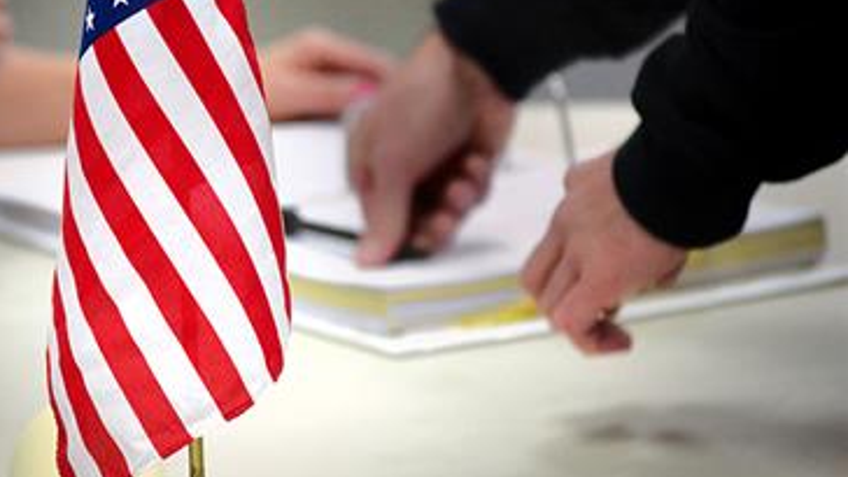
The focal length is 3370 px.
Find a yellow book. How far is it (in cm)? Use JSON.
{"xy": [499, 259], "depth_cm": 172.9}
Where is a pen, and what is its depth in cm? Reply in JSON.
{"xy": [336, 231], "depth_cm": 178.2}
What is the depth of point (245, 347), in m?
1.234
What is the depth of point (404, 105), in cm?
184.1
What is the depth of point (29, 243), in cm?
190.3
